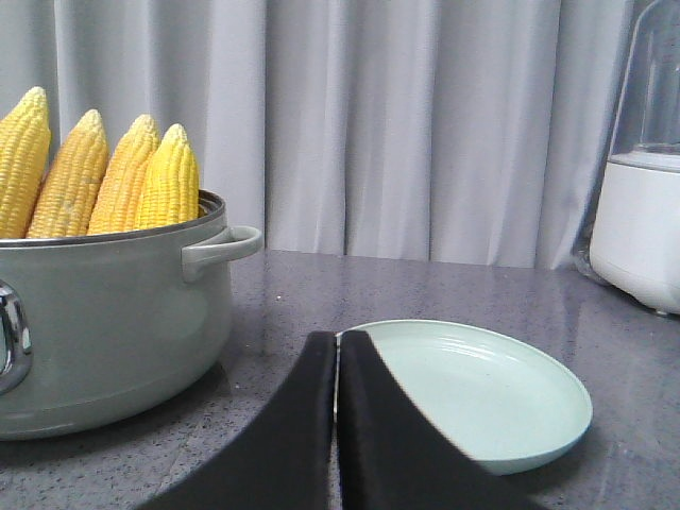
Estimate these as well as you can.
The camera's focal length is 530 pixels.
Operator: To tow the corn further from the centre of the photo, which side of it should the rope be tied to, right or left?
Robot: left
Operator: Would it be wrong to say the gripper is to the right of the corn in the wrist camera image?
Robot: no
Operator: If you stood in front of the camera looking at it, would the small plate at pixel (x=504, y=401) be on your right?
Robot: no
